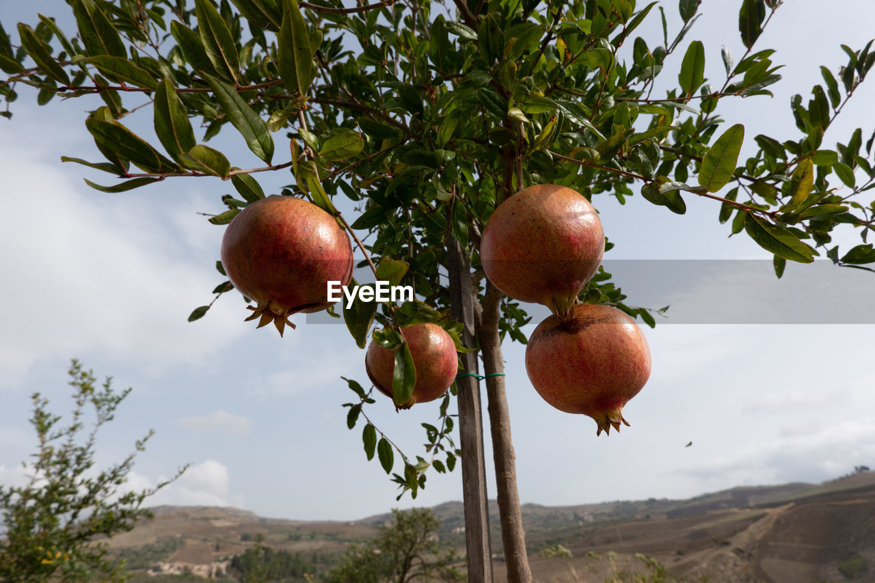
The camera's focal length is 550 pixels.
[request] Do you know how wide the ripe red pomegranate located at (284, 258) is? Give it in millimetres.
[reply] 91 millimetres
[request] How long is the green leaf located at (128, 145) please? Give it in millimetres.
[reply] 64 millimetres
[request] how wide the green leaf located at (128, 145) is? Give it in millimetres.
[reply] 17 millimetres
